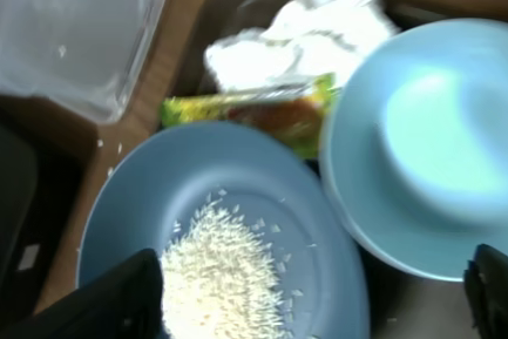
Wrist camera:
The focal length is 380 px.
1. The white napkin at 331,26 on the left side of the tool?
No.
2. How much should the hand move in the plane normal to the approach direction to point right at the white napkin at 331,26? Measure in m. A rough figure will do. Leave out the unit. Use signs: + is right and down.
[0.01, -0.04]
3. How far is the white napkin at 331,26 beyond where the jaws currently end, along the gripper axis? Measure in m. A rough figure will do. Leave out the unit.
0.16
